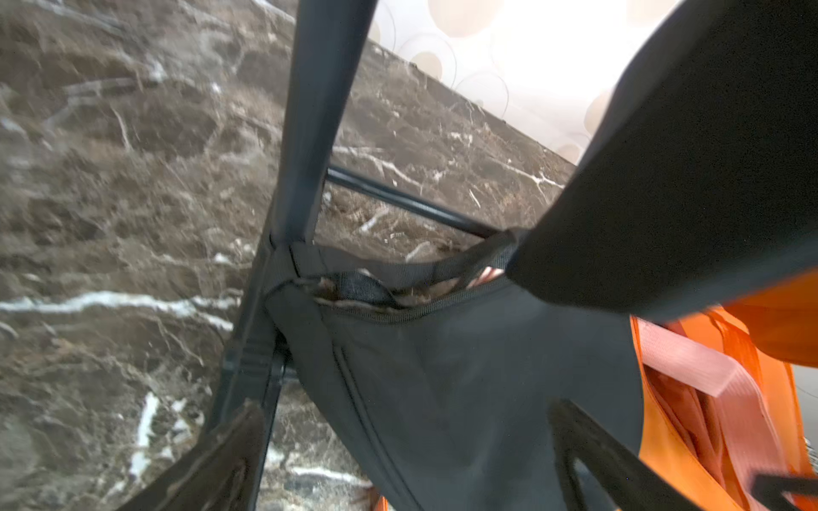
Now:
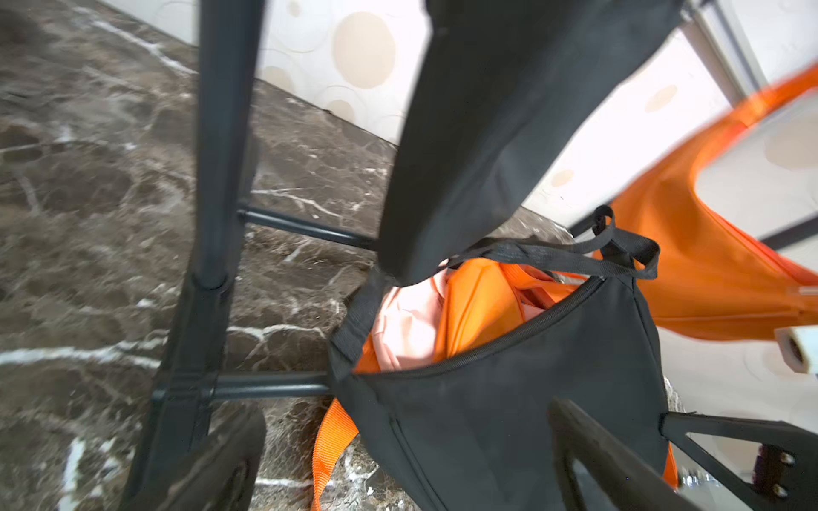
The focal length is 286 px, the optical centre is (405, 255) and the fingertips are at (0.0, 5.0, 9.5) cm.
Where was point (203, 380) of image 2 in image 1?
[273, 357]
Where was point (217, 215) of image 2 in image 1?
[303, 172]
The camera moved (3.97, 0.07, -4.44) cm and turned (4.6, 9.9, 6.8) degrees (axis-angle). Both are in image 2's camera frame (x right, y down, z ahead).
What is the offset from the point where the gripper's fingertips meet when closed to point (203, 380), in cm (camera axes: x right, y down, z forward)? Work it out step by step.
In image 1: (273, 357)
Lens distortion: small
Corrected for the turn = (273, 357) rotated by (-4.6, -9.9, -6.8) degrees = (218, 416)
Shift in y = 416 - 380 = 36 px
Pixels from centre = 416 - 255 = 161 px
Depth = (focal length * move down - pixels from centre * move ahead) / shift = (286 * 0.07 - 161 * (-4.44)) / 36 = (20.02 - (-714.84)) / 36 = 734.86 / 36 = 20.4 cm
Right of the camera ~ -14.4 cm
Down from the camera ~ 8.4 cm
Offset = (right, down, depth) - fingertips = (-14.4, 8.4, 20.4) - (0.0, 5.0, 9.5) = (-14.4, 3.4, 10.9) cm
Between the fingers? no
